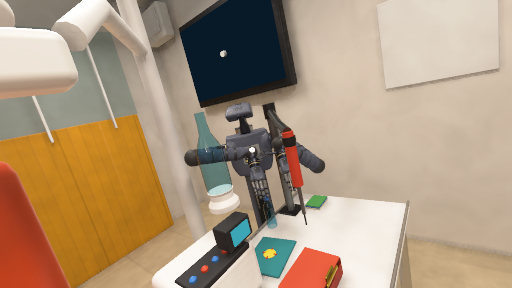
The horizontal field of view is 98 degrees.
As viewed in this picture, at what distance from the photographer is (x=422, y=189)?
5.822 ft

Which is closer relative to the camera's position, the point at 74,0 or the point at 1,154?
the point at 1,154

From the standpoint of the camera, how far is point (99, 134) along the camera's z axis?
256.8 cm

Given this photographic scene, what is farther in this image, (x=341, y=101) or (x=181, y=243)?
(x=181, y=243)

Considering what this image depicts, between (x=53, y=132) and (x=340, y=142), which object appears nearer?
(x=340, y=142)

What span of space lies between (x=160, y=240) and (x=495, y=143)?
3356 mm

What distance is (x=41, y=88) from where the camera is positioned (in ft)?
1.506

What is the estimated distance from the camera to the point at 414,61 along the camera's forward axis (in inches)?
61.36

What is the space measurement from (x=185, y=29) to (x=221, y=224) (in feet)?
8.364

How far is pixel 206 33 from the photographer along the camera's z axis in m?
2.435

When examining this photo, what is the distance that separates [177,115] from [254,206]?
2298 mm

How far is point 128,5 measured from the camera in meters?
1.166

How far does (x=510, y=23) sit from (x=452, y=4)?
311mm

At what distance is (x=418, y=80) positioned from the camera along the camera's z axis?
62.06 inches

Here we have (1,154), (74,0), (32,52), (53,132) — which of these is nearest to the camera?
(32,52)

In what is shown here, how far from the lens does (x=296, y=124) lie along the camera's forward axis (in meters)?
2.282

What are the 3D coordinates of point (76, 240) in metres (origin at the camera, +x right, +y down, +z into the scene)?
(-1.891, 1.016, 2.359)

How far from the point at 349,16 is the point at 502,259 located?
2054 millimetres

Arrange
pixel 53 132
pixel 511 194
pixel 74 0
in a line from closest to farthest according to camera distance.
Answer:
1. pixel 511 194
2. pixel 53 132
3. pixel 74 0

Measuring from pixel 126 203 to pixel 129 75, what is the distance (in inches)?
65.10

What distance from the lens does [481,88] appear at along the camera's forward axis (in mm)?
1412

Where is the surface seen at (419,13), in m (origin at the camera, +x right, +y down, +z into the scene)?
(1.074, -0.857, 1.471)

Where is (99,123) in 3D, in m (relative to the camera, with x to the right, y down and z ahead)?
(-1.798, -0.236, 2.573)
